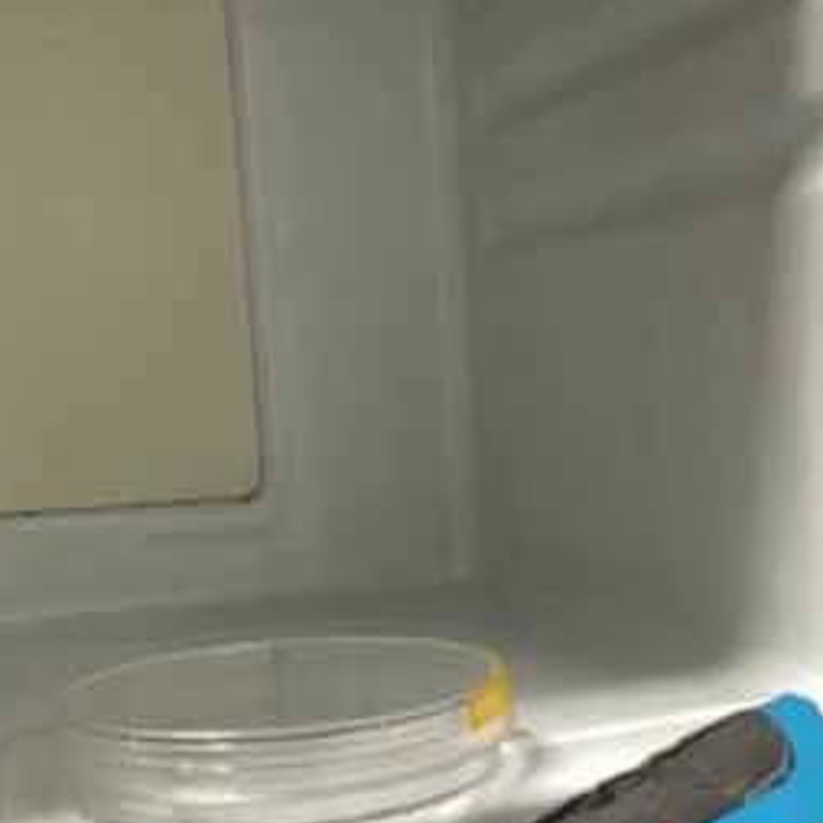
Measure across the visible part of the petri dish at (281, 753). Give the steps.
Actual size ≈ 8.7 cm
Opposite edges: (60, 759), (510, 716)
Size in the image = √((510 − 60)² + (759 − 716)²) = 452 px
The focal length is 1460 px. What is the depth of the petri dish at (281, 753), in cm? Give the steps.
Distance = focal length × actual size / size in the image = 1460 × 8.7 / 452 = 28.1 cm
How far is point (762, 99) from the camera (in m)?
0.366
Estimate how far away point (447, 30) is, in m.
0.524
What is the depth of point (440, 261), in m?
0.536
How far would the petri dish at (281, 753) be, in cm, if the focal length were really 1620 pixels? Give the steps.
Distance = focal length × actual size / size in the image = 1620 × 8.7 / 452 = 31.2 cm
